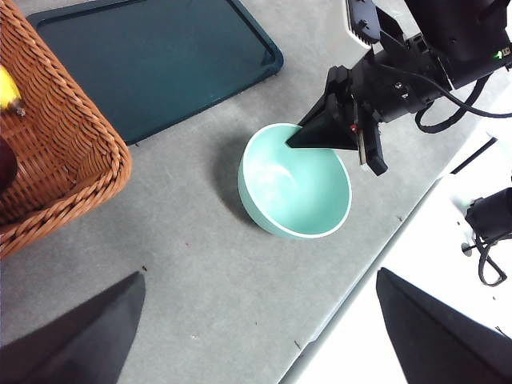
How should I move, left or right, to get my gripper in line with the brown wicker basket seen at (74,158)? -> left
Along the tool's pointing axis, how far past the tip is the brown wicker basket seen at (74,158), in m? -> 0.189
